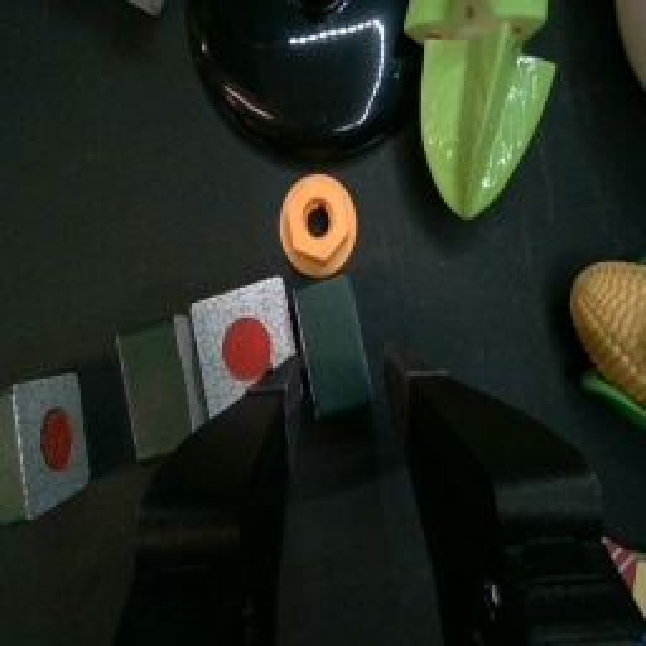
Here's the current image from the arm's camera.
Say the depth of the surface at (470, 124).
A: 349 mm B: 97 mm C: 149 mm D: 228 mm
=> C
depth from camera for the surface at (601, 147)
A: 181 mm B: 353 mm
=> A
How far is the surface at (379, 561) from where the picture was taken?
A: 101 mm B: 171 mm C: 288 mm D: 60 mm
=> B
